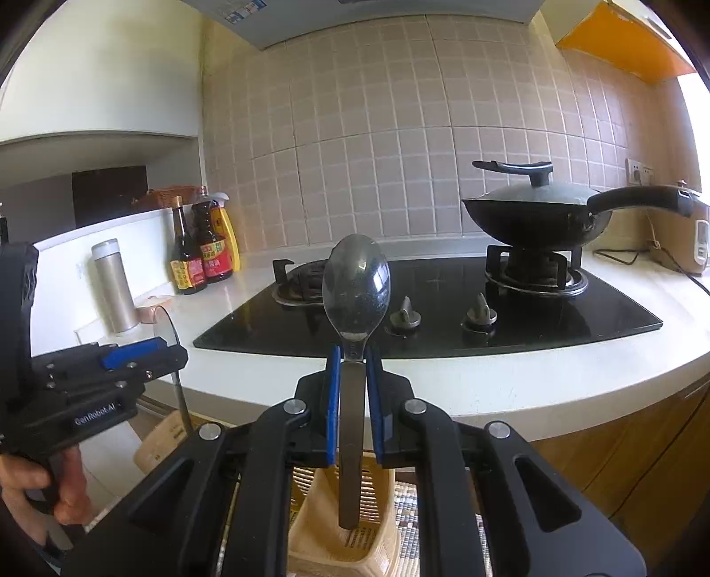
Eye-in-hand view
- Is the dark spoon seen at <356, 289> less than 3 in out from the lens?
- no
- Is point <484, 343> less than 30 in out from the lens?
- yes
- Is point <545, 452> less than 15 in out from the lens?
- yes
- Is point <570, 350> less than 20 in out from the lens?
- yes
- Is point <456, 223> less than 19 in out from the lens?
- no
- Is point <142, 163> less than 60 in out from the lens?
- yes
